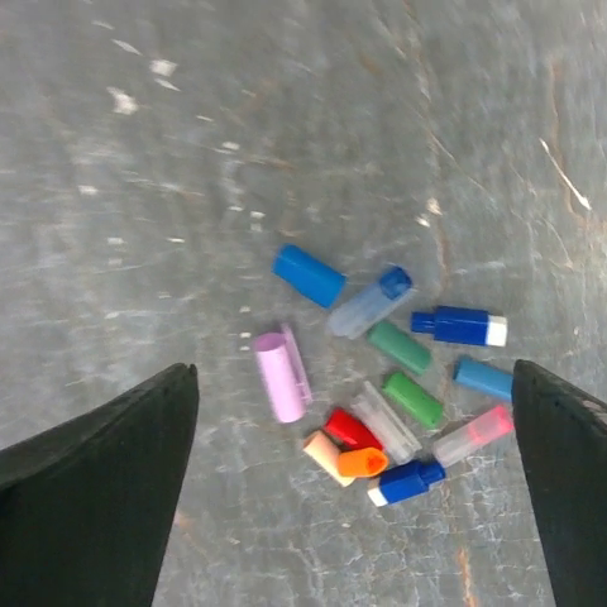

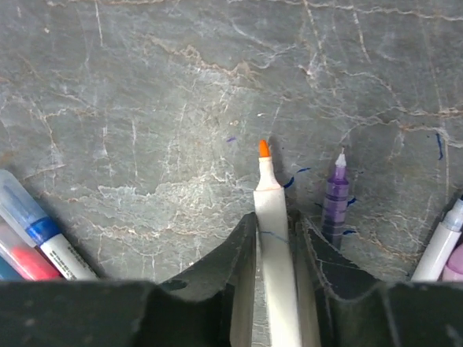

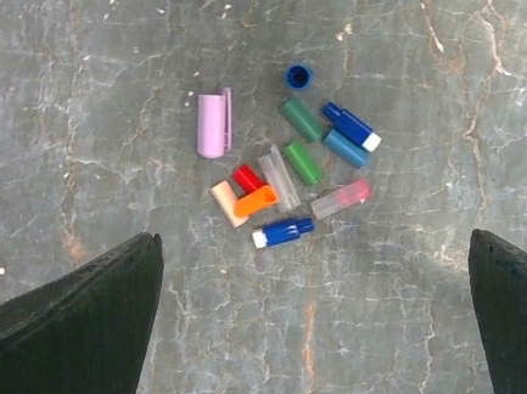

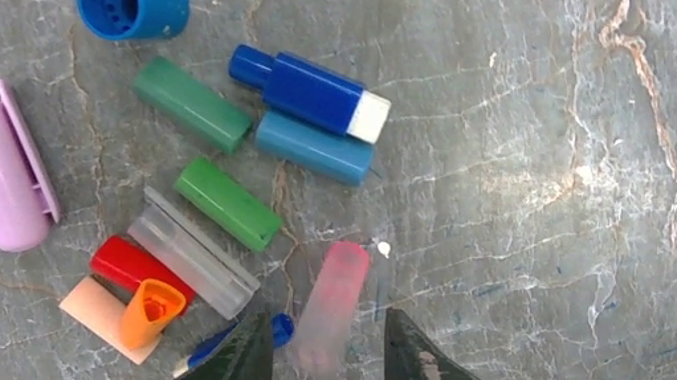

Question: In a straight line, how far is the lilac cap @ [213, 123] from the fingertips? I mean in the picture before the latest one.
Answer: Roughly 19.5 cm.

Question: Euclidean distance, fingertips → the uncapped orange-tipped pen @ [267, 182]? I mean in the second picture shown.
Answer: Around 1.9 cm, I'd say.

